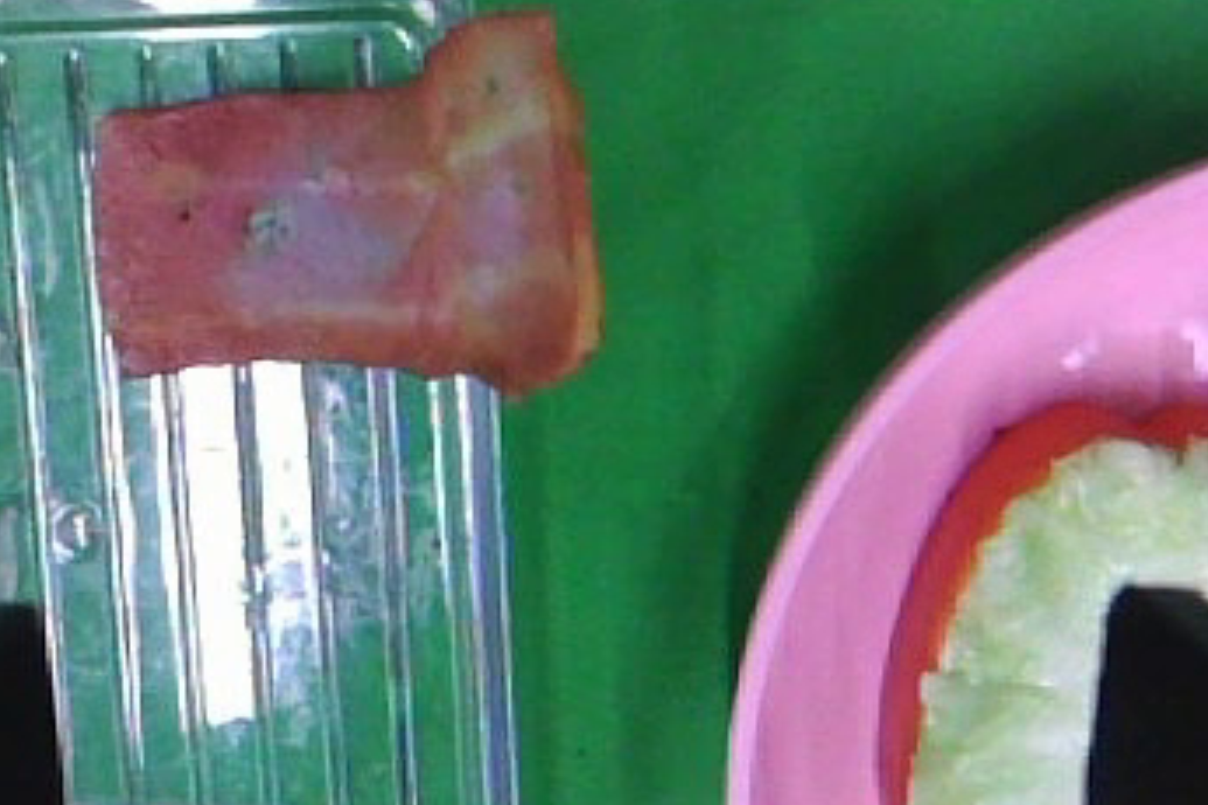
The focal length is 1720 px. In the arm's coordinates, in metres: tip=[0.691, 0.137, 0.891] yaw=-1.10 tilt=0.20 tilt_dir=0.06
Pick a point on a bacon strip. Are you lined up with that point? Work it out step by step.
Bacon strip: at (379, 267)
Going straight down, the gripper lands at: (499, 397)
Error right in the picture ≈ -0.015 m
Error up in the picture ≈ 0.004 m
Picture right, in the arm's axes = (cos(yaw), sin(yaw)) = (cos(-1.10), sin(-1.10)) = (0.454, -0.891)
Picture up, in the arm's axes = (-sin(yaw), cos(yaw)) = (0.891, 0.454)
Move = error right × picture right + error up × picture up = -0.015 × (0.454, -0.891) + 0.004 × (0.891, 0.454) = (-0.003, 0.015) m
Target = tip + move = (0.691, 0.137) + (-0.003, 0.015) = (0.688, 0.152) m
Distance to move = √((-0.003)² + 0.015²) = 0.015 m
Lined up (within 0.02 m)? 0.015 < 0.02, so yes
